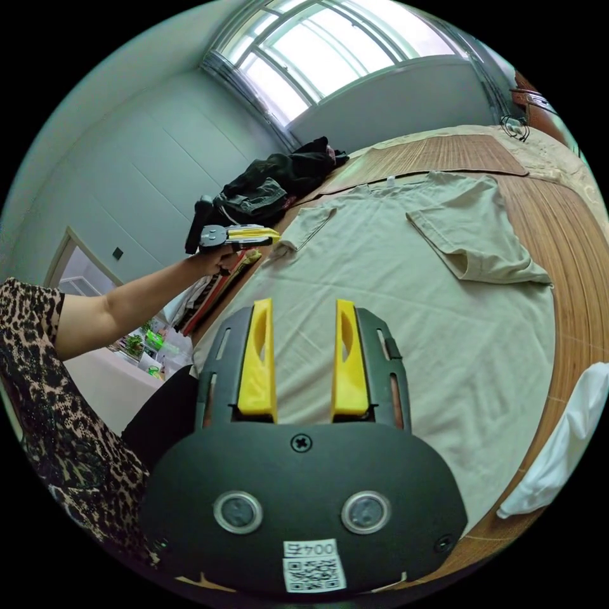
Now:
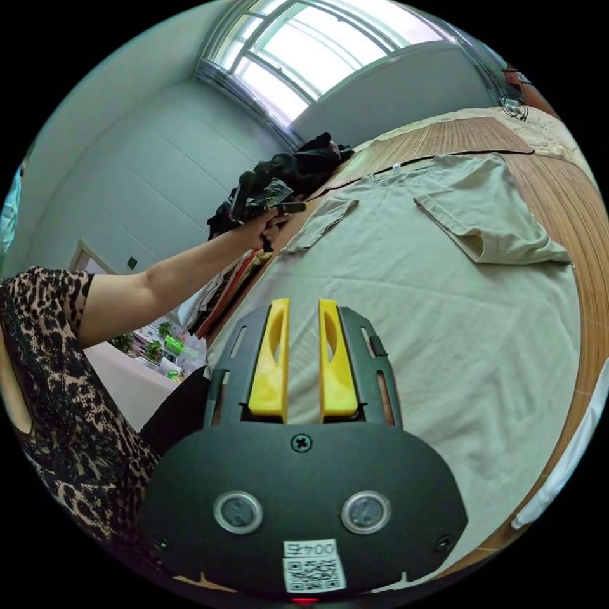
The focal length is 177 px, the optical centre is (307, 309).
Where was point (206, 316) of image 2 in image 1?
[192, 314]
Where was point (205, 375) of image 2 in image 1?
[191, 373]
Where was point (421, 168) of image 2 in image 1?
[415, 182]
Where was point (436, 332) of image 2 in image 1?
[420, 340]
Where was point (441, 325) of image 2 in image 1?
[425, 334]
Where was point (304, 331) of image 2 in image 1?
[295, 334]
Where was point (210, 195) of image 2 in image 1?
[202, 189]
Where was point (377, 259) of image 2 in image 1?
[368, 269]
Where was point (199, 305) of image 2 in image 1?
[186, 302]
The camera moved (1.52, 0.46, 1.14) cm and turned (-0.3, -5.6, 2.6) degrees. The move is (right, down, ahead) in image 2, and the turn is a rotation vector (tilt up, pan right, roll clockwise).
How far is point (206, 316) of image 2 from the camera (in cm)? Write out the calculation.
Match in image 1: (192, 314)
Lens distortion: too large to triangulate
Depth by eye ≈ 58.0 cm
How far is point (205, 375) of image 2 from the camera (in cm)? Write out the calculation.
Match in image 1: (191, 373)
Lens distortion: too large to triangulate
Depth by eye ≈ 44.8 cm
